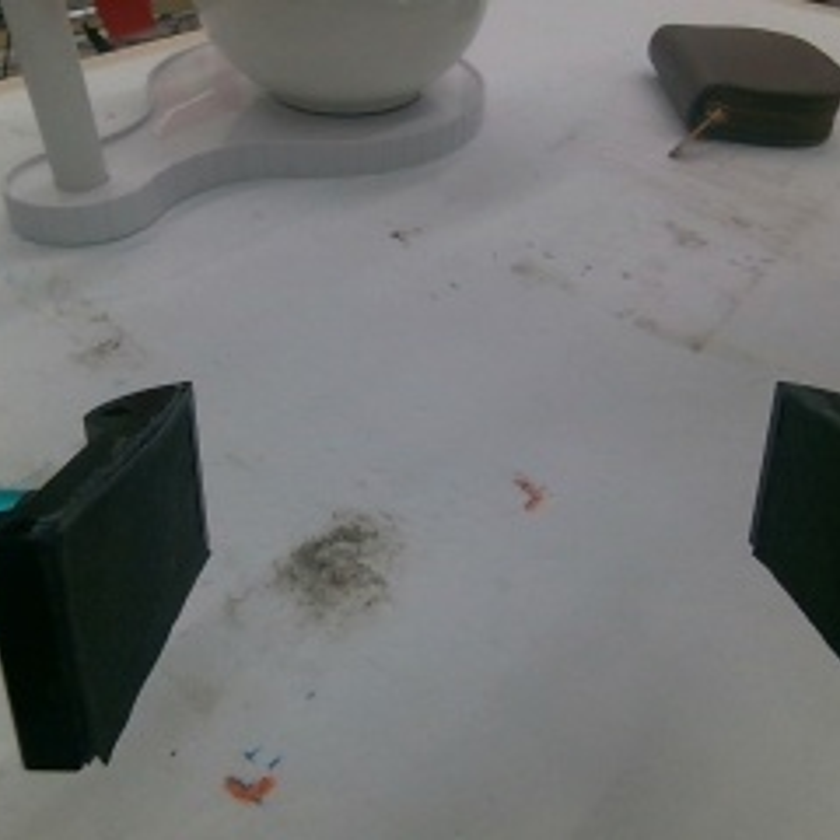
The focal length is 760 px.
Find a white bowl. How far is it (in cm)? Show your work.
Pixel: (344, 57)
Endpoints: (229, 57), (456, 57)
Apparent span = 456 − 229 = 227 px
Actual span ≈ 9.9 cm
Distance from the camera = focal length × actual span / apparent span = 760 × 9.9 / 227 = 33.1 cm
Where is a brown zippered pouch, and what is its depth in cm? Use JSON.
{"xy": [754, 85], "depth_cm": 36.4}
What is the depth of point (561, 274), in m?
0.283
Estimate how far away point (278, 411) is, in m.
0.220
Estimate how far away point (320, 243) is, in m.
0.292
